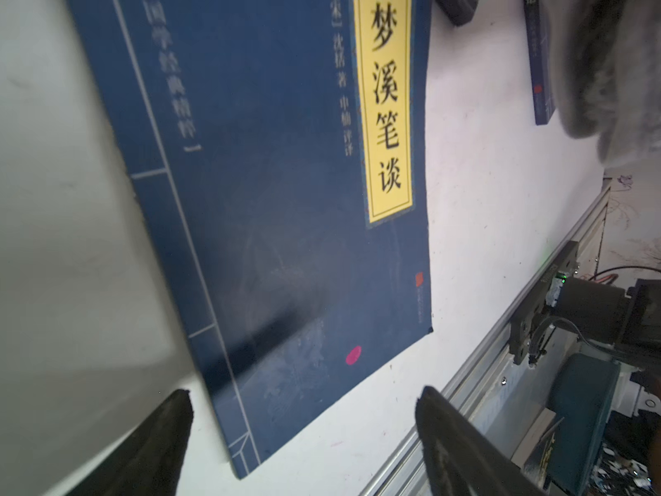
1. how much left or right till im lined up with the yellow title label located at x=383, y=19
3.2 cm right
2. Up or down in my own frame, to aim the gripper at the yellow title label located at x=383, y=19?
up
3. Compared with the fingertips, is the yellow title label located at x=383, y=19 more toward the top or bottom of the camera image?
top
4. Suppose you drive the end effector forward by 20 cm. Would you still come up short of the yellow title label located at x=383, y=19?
no
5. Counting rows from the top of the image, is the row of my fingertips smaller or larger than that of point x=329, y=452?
smaller
